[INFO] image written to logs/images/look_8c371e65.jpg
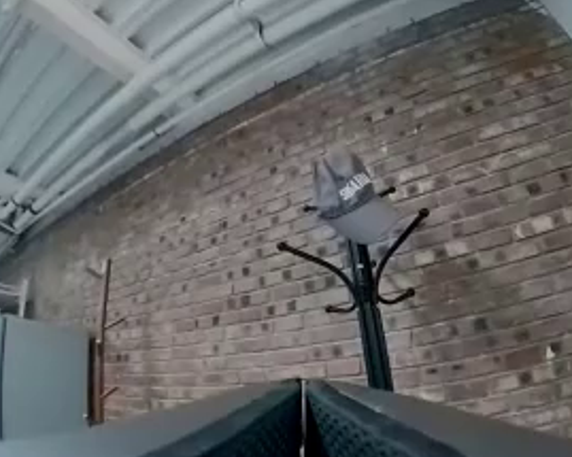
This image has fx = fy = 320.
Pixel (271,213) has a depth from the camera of 132.9 centimetres.
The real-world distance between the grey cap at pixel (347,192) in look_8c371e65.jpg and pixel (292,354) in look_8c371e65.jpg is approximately 69.4 centimetres.
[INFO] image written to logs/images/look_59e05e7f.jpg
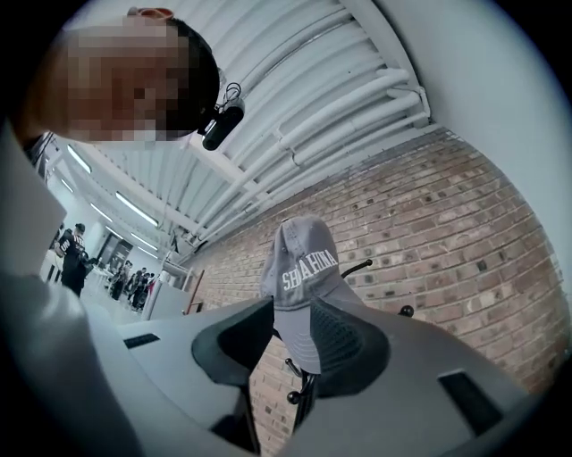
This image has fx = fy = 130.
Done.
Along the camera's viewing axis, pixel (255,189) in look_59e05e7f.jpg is 127.0 centimetres out.
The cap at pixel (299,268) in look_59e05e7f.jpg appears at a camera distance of 17.3 centimetres.
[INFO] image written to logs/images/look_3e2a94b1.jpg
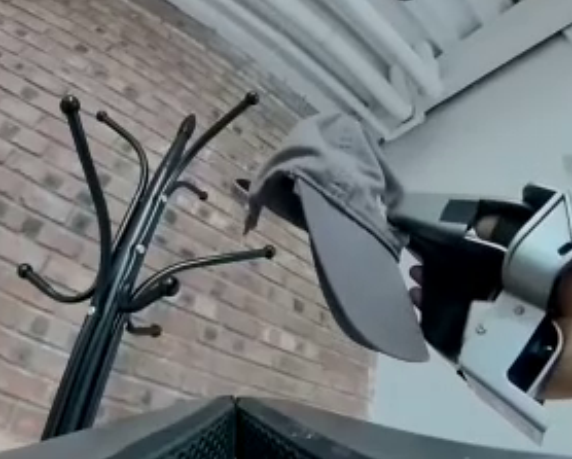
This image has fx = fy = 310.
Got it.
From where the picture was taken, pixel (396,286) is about 21.8 centimetres away.
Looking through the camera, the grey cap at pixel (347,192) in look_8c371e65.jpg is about 64.4 centimetres away.
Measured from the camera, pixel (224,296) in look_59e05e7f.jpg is 113.7 centimetres away.
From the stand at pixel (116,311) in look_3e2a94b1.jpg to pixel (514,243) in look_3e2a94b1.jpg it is 38.4 centimetres.
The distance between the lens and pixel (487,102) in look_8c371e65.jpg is 99.6 centimetres.
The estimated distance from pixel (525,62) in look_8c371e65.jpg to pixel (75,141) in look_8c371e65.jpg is 231.4 centimetres.
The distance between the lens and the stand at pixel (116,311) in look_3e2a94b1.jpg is 33.1 centimetres.
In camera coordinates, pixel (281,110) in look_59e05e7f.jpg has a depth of 98.1 centimetres.
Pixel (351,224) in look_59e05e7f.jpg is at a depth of 70.0 centimetres.
